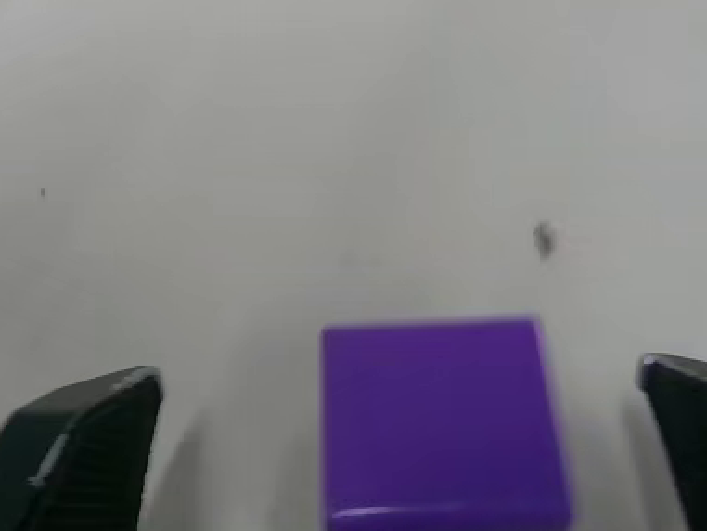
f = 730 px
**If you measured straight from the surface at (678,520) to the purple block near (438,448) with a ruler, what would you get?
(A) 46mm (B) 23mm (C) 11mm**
(A)

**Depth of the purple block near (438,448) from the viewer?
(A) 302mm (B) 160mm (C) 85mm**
(C)

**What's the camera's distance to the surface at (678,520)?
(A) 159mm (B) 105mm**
(B)

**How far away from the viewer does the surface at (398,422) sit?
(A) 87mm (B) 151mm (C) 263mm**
(A)

